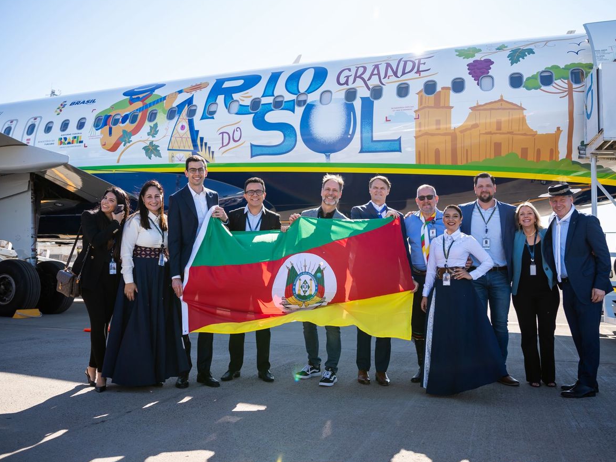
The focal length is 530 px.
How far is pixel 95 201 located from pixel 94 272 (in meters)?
6.72

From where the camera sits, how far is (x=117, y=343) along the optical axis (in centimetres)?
464

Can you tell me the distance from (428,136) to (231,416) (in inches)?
237

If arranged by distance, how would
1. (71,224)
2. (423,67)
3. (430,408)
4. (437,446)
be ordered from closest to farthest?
(437,446) < (430,408) < (423,67) < (71,224)

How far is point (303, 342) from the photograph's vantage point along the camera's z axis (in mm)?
7424

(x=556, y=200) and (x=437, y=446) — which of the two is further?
(x=556, y=200)

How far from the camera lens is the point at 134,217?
15.6 ft

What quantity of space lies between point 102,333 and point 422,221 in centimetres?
311

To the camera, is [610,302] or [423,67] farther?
[423,67]

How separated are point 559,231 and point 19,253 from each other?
9082mm

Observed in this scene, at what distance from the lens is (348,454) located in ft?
9.87

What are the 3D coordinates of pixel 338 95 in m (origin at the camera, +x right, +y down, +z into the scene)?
(0.53, -2.37, 9.22)

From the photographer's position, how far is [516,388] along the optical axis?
4634 millimetres

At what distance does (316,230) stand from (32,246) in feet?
22.6

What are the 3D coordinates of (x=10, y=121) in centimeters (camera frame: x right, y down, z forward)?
(-742, -275, 1354)

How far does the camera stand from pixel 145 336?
461cm

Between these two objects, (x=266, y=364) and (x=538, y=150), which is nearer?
(x=266, y=364)

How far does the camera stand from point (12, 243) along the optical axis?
9811 millimetres

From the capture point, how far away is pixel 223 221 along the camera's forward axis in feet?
17.4

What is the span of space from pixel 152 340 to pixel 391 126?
18.3 feet

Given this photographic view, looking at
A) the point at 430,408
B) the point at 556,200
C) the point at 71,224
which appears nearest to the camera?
the point at 430,408

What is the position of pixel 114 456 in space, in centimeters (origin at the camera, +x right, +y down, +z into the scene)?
(-108, 126, 303)

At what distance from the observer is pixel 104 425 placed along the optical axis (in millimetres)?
3633
